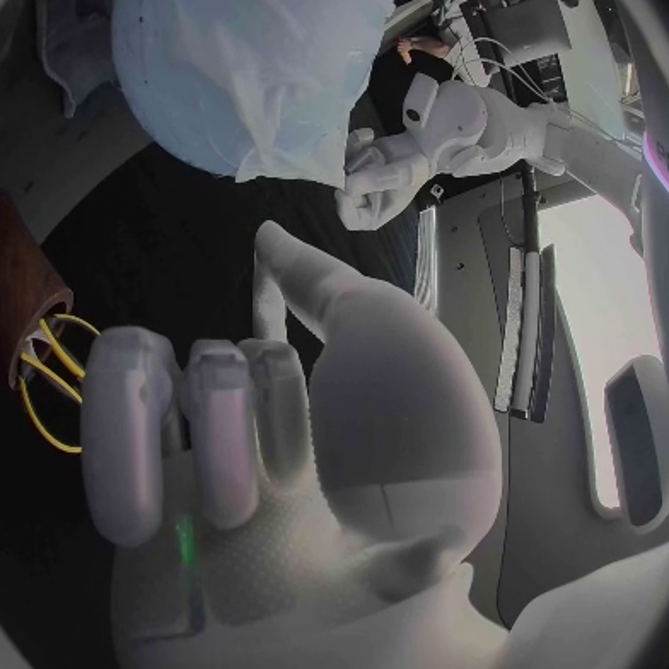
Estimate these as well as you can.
1. Figure out whether the point at (x=488, y=386) or the point at (x=477, y=122) is nearer the camera.
The point at (x=477, y=122)
2. depth from camera for the point at (x=367, y=171)
22.8cm
3. So which is further, the point at (x=401, y=159) or the point at (x=395, y=197)?
The point at (x=395, y=197)
4. How far is the point at (x=477, y=122) located from the point at (x=395, y=197)?
12.2cm
5. Less than 9cm from the camera: is that where the point at (x=451, y=137) is? Reply YES or NO.
NO
6. Guess how far the point at (x=473, y=149) is from the lens.
20.3cm
7. How long would a straight line from the point at (x=488, y=386) to the point at (x=451, y=137) be?
135.7cm
